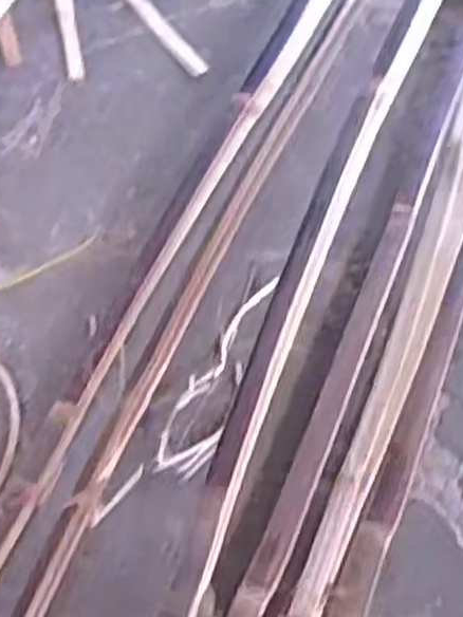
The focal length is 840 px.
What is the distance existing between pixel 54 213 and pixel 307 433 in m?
0.37

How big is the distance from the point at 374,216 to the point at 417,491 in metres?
0.30

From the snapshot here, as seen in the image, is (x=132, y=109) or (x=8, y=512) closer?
(x=8, y=512)

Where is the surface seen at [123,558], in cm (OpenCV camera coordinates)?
(-8.4, 19.6, 68.5)

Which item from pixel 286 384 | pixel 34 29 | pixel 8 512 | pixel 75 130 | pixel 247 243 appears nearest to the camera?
pixel 8 512

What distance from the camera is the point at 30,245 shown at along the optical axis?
2.873 ft

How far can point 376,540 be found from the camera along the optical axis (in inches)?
25.49

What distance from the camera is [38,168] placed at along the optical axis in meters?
0.93

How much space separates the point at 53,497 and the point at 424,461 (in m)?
0.30

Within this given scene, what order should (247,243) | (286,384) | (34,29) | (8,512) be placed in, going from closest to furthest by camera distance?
(8,512)
(286,384)
(247,243)
(34,29)

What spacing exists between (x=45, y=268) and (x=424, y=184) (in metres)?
0.40

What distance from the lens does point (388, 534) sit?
2.131 ft

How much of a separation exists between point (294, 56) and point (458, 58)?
20.3 cm

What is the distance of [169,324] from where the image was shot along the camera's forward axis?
72.6 centimetres

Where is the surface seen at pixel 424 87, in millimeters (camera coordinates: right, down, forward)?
(230, -265, 972)

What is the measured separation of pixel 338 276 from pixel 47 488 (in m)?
0.33

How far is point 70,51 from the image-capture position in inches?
41.06

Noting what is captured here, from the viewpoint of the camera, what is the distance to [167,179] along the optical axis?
90.8cm

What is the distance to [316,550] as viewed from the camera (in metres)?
0.65

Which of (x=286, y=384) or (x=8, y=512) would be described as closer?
(x=8, y=512)

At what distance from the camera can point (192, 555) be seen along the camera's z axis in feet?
1.74

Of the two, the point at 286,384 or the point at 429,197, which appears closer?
the point at 286,384

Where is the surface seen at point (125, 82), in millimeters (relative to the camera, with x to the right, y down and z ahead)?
(-128, -274, 1011)
